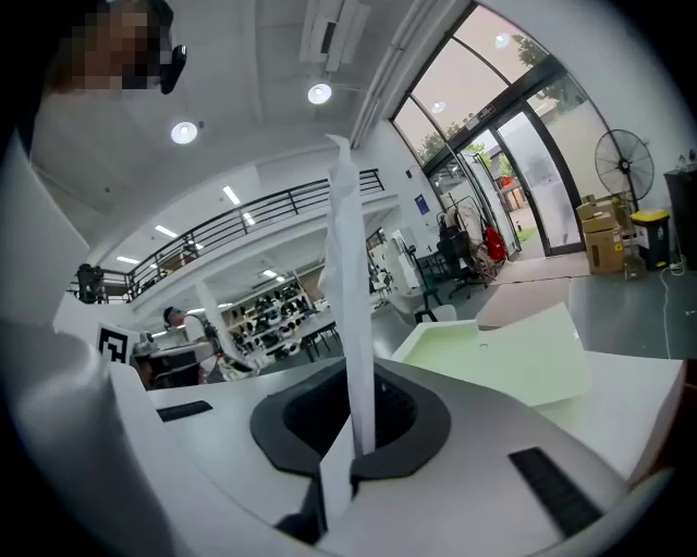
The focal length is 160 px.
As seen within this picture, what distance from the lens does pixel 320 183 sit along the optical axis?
3918mm

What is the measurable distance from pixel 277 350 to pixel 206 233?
10.553 feet

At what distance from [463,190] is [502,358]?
362.1 centimetres

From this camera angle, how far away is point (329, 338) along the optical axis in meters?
3.250

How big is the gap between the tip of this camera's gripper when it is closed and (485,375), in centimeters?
42.7

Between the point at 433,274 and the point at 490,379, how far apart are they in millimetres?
3971

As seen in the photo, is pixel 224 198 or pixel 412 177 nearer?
pixel 412 177

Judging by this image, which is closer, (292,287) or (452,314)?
(452,314)

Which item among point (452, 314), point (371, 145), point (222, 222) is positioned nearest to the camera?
point (452, 314)

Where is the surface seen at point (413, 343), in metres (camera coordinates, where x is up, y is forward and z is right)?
(-0.235, 0.544, 0.199)

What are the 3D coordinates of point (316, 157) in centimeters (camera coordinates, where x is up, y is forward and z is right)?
(335.9, 395.5, -113.7)

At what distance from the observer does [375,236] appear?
22.522ft

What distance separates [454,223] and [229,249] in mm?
4538

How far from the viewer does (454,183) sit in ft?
9.514

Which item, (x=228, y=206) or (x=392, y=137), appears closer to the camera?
(x=392, y=137)

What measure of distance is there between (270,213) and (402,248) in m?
3.481

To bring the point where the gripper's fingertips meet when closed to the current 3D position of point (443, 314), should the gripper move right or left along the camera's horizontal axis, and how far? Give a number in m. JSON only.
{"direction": "right", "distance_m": 0.771}

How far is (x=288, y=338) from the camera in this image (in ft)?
10.983

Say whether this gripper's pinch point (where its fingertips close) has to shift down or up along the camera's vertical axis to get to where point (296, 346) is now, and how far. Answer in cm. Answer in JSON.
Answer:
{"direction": "down", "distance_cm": 150.6}

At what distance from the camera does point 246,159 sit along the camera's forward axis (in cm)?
321.9

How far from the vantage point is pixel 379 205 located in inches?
160.63

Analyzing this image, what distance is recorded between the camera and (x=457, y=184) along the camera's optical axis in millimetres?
2849

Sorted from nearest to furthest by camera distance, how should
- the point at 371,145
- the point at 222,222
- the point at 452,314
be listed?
the point at 452,314 < the point at 222,222 < the point at 371,145

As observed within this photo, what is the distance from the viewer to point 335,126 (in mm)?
3935

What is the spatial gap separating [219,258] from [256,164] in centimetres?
252.2

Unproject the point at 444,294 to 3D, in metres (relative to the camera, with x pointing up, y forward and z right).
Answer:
(-0.326, 2.865, 1.642)

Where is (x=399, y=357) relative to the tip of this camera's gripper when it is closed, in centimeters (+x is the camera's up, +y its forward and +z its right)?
(-21.3, 39.8, 14.6)
